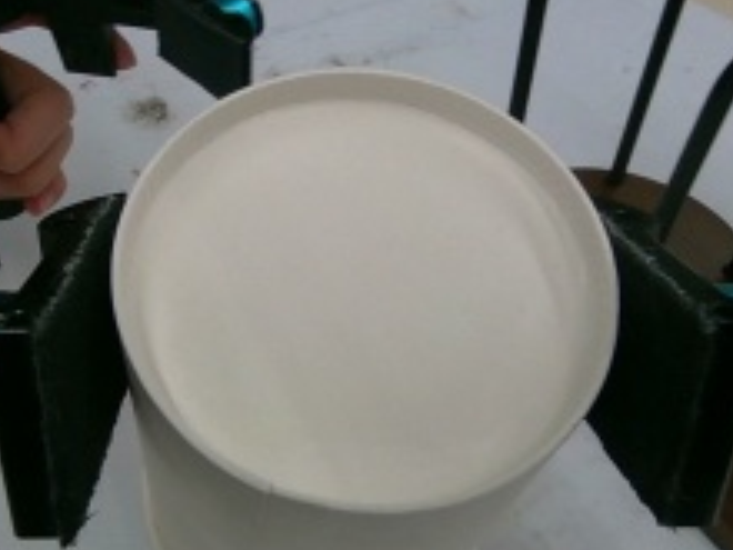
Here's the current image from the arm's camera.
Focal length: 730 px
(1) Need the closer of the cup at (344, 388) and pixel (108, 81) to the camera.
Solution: The cup at (344, 388)
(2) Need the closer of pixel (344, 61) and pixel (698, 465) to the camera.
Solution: Pixel (698, 465)
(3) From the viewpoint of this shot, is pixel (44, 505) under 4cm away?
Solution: No
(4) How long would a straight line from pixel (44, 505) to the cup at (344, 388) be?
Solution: 3.6cm
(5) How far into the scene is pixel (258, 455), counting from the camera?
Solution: 7.5cm
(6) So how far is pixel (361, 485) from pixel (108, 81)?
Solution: 38.9cm
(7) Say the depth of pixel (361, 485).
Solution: 7.5cm
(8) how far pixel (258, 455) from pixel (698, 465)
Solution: 4.8cm
